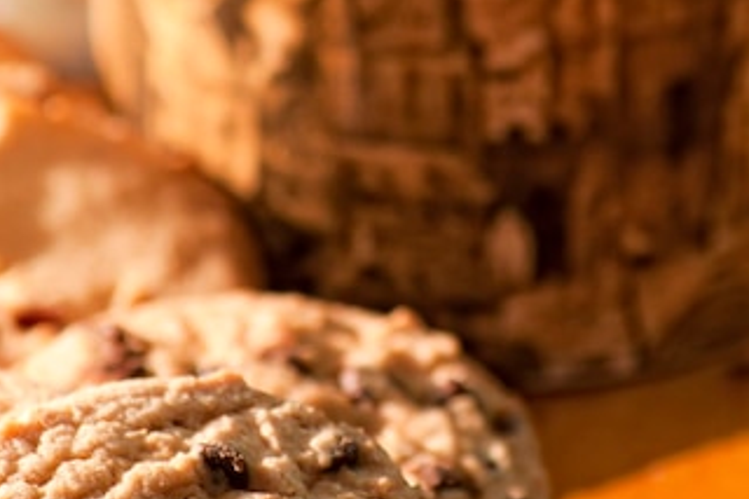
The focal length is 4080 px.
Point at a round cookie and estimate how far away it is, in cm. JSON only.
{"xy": [354, 390], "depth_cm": 43.8}
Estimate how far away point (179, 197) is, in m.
0.476
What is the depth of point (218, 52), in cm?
47.5
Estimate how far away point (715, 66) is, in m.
0.470
